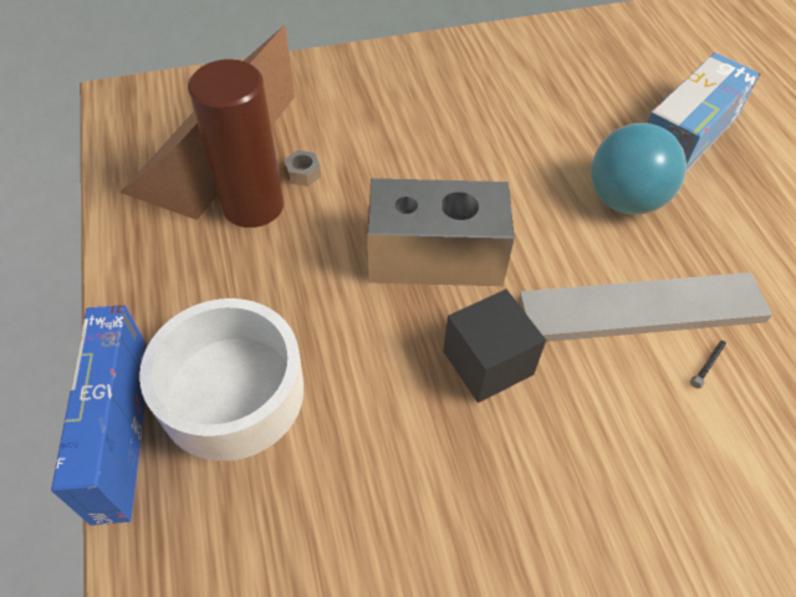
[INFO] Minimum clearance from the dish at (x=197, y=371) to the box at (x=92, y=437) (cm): 0.5
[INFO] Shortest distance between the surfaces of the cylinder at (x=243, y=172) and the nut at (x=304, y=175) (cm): 0.8
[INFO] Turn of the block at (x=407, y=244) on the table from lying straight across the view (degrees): 1
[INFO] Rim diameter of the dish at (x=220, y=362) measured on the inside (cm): 5.1
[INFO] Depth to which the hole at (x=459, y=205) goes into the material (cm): 1.5
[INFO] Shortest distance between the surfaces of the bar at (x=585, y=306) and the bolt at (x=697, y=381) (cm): 0.8
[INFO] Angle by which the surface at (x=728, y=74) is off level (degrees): 0
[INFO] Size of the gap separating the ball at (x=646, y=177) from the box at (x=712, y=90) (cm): 1.1
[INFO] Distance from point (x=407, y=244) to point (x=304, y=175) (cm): 8.1
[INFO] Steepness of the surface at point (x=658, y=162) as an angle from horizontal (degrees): 38
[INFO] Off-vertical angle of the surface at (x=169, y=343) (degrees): 3
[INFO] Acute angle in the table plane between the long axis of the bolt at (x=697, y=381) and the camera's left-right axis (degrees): 50
